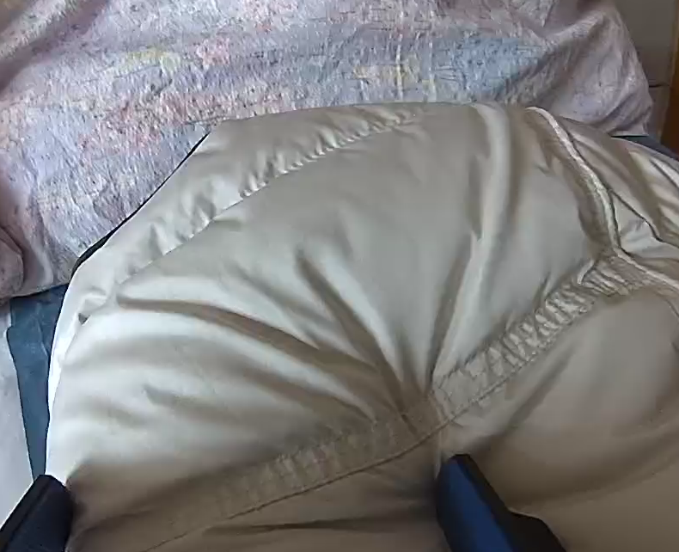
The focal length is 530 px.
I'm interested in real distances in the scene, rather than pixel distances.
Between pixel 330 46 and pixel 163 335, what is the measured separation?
0.23m

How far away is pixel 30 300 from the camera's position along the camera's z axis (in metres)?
0.28

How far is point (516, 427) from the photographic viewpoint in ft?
0.39

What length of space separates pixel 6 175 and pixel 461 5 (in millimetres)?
302

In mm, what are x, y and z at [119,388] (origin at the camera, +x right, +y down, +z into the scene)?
(-51, 26, 115)

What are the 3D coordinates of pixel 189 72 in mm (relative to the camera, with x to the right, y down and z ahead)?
(-79, -115, 272)

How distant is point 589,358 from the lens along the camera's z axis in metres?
0.12

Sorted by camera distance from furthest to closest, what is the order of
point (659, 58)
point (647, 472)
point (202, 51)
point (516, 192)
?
point (659, 58)
point (202, 51)
point (516, 192)
point (647, 472)

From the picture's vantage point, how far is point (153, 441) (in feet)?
0.35

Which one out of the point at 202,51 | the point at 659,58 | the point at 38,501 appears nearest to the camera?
the point at 38,501

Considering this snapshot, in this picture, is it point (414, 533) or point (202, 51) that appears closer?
point (414, 533)

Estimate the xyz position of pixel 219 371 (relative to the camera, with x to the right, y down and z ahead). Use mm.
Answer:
(-26, 21, 112)

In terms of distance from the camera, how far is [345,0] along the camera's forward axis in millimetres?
281

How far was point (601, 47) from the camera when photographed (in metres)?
0.41

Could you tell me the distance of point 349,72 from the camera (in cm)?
30.0

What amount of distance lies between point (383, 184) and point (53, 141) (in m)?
0.22

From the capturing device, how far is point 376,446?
0.367 ft

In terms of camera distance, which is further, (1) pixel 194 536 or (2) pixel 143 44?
(2) pixel 143 44

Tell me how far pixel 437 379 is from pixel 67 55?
0.929 feet

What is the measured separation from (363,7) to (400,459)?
26.3cm

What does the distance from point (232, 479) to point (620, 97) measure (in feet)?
1.58

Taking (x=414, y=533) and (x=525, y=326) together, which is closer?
(x=414, y=533)

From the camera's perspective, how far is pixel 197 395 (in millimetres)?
110
